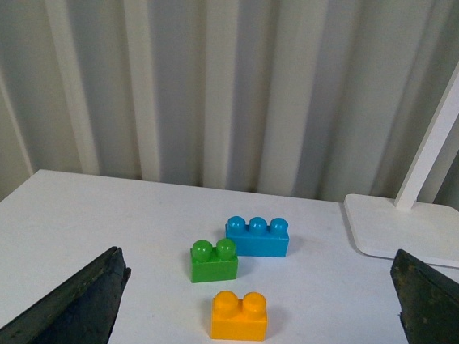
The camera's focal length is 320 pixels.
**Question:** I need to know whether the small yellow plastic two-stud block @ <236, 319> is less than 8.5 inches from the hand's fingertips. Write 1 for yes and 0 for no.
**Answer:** 0

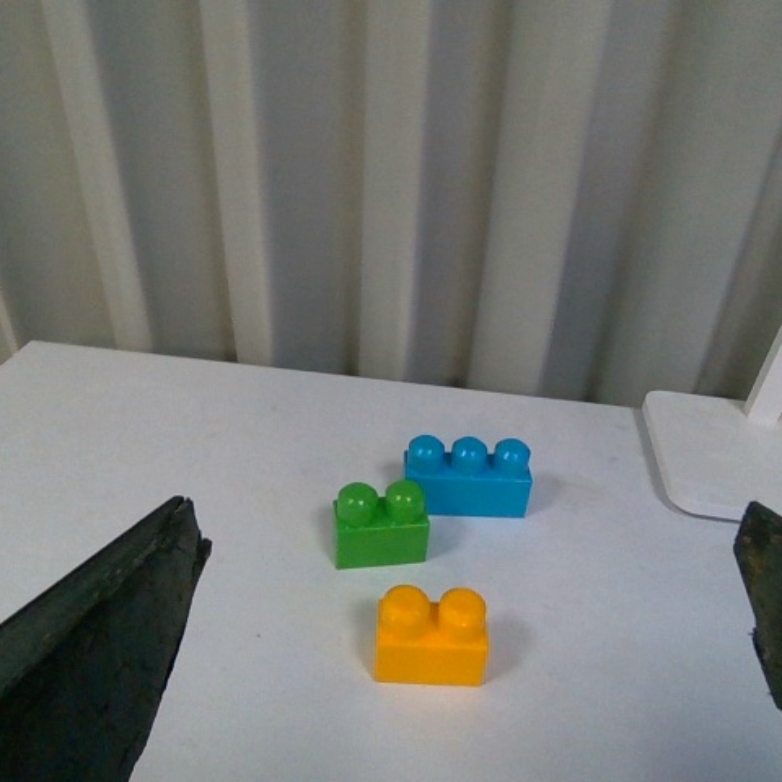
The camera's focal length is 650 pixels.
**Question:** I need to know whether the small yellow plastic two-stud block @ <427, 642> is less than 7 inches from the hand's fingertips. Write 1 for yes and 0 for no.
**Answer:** 0

